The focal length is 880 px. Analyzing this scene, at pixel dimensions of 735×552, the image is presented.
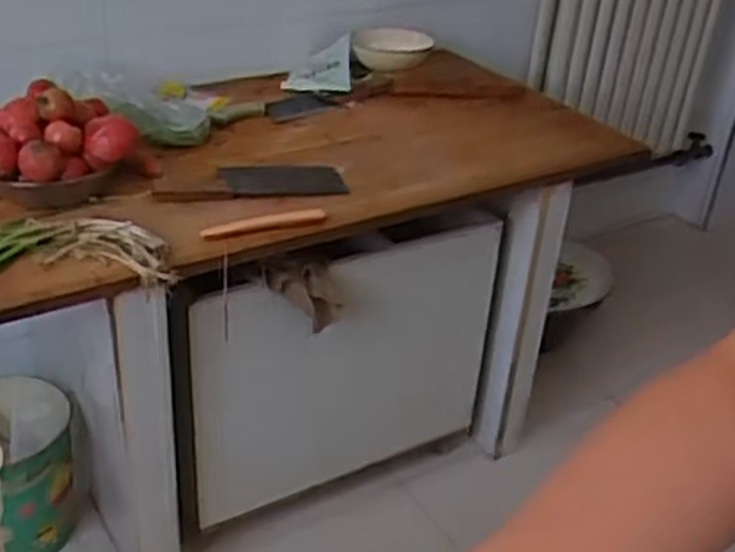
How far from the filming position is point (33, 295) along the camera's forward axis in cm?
112.6

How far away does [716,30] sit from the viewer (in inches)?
94.61

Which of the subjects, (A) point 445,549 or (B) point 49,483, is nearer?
(B) point 49,483

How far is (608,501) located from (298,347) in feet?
4.074

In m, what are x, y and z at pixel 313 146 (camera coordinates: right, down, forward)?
(-0.102, -0.245, 1.660)

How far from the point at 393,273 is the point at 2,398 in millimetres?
769

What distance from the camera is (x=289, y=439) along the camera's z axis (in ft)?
5.595

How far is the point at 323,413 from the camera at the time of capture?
171.9 cm

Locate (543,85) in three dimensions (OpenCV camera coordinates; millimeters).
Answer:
(428, -462, 2152)

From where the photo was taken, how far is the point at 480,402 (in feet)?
6.182

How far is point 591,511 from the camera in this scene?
38.1 centimetres

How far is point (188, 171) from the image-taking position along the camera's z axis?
148.3 centimetres

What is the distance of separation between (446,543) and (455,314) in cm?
49.3

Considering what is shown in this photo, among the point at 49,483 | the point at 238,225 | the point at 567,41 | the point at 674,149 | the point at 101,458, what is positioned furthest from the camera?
the point at 674,149

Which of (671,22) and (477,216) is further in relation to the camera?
(671,22)

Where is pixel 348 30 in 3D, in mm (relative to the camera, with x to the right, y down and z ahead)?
(-44, -569, 2041)

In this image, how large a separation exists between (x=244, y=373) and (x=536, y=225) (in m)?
0.615

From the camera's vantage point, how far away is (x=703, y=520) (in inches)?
14.95

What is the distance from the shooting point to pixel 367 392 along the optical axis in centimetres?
174.8

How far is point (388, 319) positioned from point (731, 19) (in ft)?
4.792

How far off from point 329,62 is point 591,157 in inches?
25.29

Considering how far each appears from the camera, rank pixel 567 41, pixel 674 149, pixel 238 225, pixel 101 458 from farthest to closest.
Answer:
pixel 674 149, pixel 567 41, pixel 101 458, pixel 238 225

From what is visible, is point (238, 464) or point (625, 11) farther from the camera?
point (625, 11)
